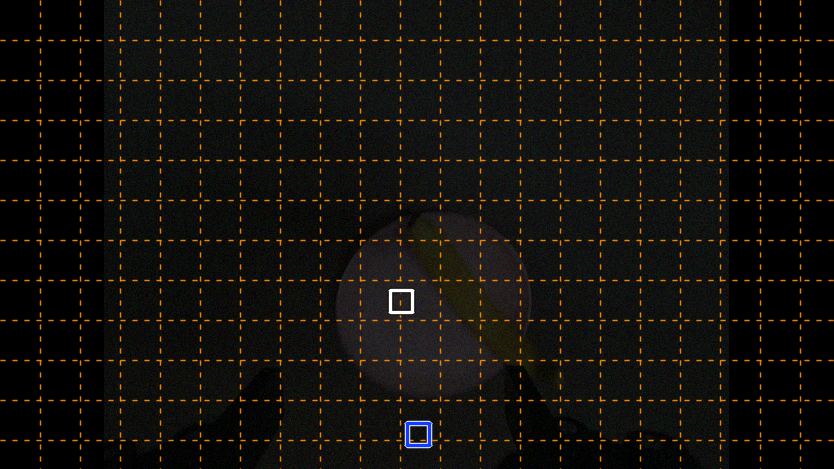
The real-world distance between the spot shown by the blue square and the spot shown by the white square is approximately 173 millimeters.
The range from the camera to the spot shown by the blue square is 442 millimeters.
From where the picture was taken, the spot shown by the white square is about 394 millimeters away.
